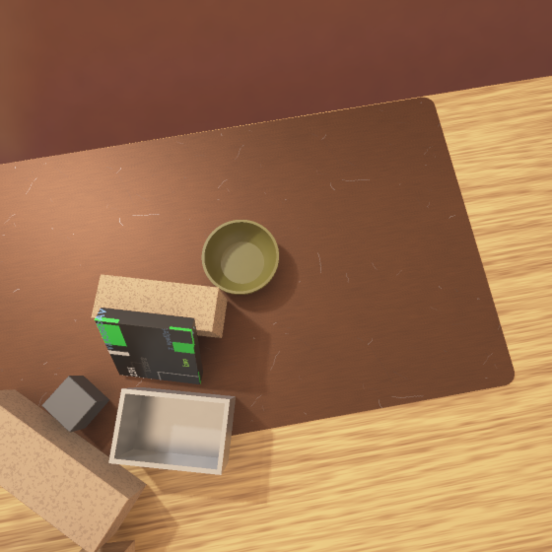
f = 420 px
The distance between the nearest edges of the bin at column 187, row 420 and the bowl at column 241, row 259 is 12.0 cm.
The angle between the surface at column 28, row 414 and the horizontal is 90 degrees.
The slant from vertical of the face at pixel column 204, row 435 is 90 degrees.
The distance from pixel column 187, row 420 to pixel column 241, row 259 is 20.7 cm.
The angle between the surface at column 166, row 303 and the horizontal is 0 degrees.
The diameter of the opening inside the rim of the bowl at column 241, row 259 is 8.8 cm.
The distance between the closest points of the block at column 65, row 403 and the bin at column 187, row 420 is 3.4 cm.
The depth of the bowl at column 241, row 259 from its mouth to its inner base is 3.0 cm.
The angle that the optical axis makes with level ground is 77 degrees.
